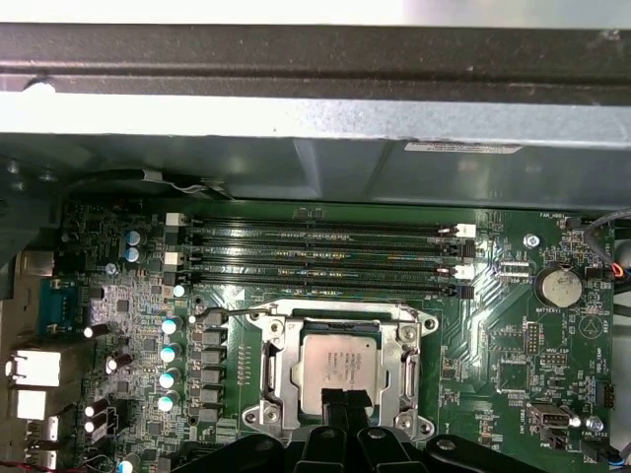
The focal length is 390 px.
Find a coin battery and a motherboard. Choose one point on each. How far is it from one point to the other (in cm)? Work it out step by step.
Coin battery: pixel (559, 286), depth ≈ 19.9 cm
Motherboard: pixel (498, 326), depth ≈ 20.6 cm
Offset across the image ≈ 3.6 cm
Depth offset = 20.6 - 19.9 = 0.7 cm
Distance = √(offset across the image² + depth offset²) = √(3.6² + 0.7²) = 3.7 cm
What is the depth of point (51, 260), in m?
0.194
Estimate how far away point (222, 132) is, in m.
0.065
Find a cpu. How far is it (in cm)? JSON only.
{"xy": [337, 368], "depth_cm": 20.2}
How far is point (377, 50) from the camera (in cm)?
6.2
